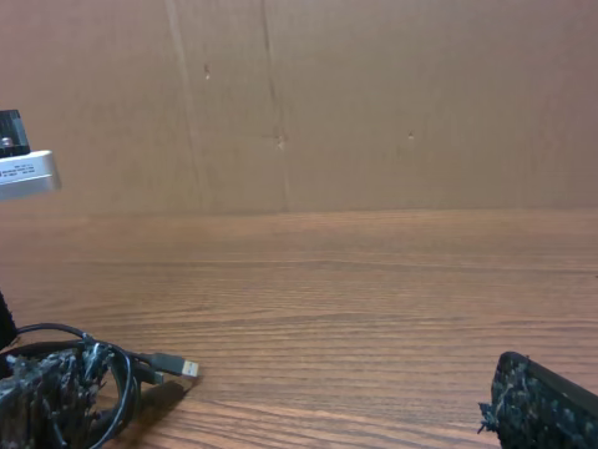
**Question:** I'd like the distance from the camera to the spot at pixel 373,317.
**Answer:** 40.1 cm from the camera.

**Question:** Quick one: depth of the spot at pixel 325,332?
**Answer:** About 38.7 cm.

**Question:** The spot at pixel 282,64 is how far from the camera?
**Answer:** Maybe 57.4 cm.

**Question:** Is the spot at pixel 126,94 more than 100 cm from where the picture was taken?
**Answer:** no

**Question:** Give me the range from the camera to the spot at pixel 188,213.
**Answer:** The camera is 70.4 cm from the spot at pixel 188,213.

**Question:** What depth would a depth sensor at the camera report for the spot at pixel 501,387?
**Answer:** 9.3 cm from the camera.

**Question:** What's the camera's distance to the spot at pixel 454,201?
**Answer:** The depth is 60.0 cm.

